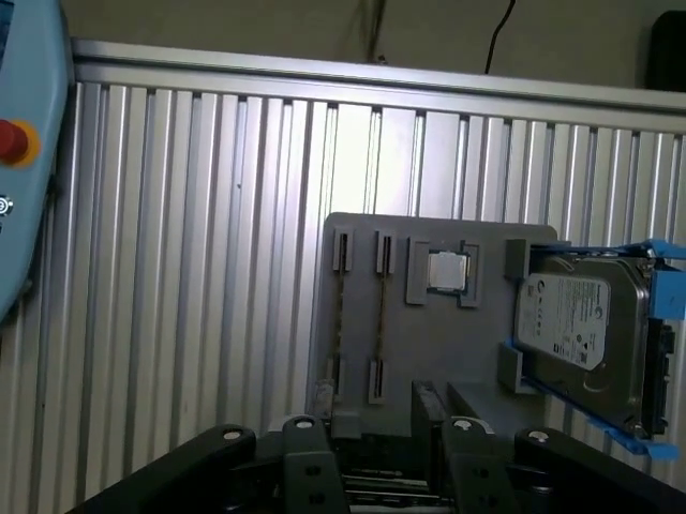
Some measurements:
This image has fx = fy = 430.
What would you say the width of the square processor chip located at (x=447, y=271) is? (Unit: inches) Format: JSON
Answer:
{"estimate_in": 1.3}
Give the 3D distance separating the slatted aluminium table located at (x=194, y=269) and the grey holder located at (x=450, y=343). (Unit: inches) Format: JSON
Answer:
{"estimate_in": 9.2}
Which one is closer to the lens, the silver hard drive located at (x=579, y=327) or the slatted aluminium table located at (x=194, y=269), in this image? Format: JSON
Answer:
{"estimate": "silver hard drive"}
